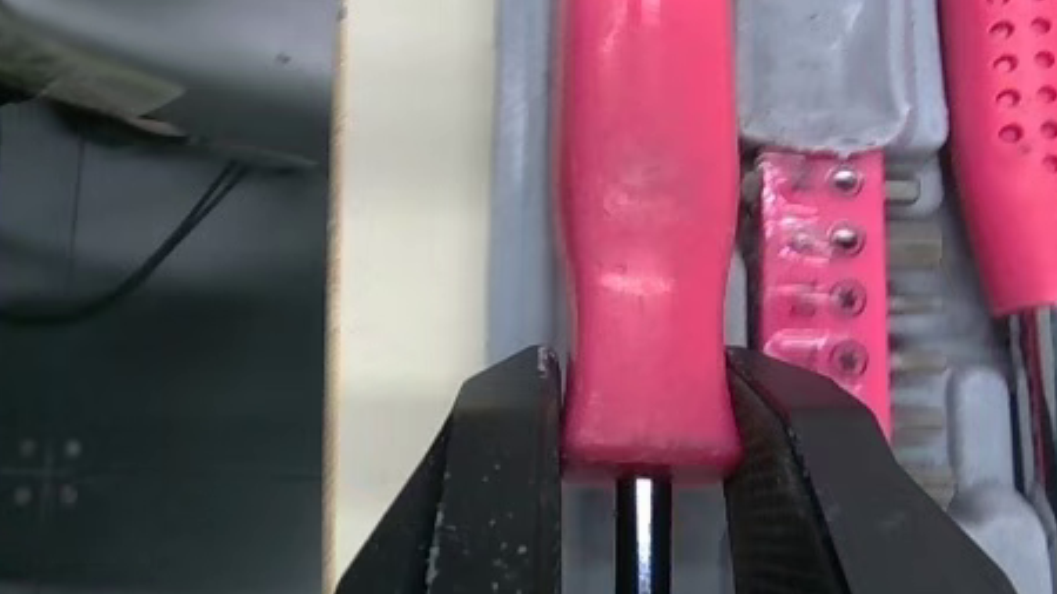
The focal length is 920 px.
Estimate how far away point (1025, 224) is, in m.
0.11
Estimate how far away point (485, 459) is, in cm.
7.4
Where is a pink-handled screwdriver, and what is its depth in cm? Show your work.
Position in the image: (642, 156)
Edges: (577, 321), (722, 316)
Apparent size = √((722 − 577)² + (321 − 316)²) = 145 px
Actual size ≈ 1.5 cm
Depth = focal length × actual size ÷ apparent size = 920 × 1.5 ÷ 145 = 9.5 cm
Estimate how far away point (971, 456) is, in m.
0.12
